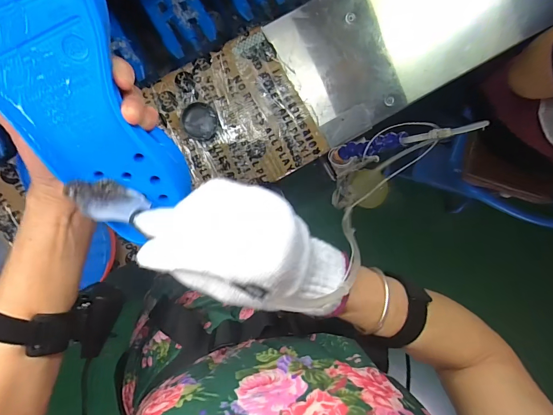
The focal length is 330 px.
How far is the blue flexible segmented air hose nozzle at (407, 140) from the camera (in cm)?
50.8
